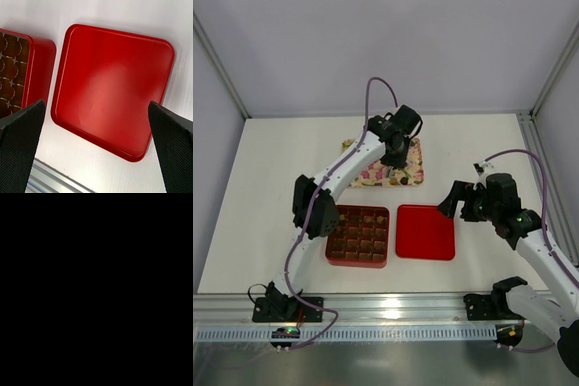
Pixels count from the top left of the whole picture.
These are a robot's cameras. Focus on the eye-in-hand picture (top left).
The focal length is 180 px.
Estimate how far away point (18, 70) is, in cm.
33.1
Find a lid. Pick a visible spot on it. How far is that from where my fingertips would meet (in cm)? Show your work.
Where the fingertips would meet: pixel (95, 104), depth ≈ 14.9 cm
Lid: pixel (112, 90), depth ≈ 28.7 cm
Ahead = object depth − fingertip depth = 28.7 − 14.9 = 13.8 cm
Right of the fingertips ≈ 2.4 cm
Down from the fingertips ≈ -0.6 cm
Straight-line distance = √(ahead² + right² + down²) = √(13.8² + 2.4² + (-0.6)²) = 14.0 cm
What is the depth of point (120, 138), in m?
0.286
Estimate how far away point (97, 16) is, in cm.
29.2
